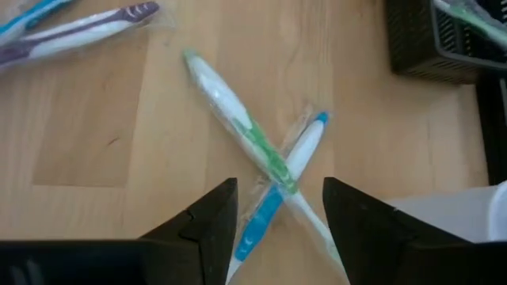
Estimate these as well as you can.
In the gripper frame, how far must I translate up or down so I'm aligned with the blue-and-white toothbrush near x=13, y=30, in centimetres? up: 6.5 centimetres
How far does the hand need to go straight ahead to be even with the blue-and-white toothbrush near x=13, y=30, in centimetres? 6.3 centimetres
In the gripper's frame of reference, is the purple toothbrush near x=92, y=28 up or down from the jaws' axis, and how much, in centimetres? up: 6.7 centimetres
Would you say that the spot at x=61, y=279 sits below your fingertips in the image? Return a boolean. true
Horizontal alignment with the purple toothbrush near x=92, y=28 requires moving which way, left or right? left
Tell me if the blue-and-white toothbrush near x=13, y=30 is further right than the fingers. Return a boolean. false
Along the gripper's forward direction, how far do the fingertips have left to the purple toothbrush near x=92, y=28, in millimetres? 74 millimetres
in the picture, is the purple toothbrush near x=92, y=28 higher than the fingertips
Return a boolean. true
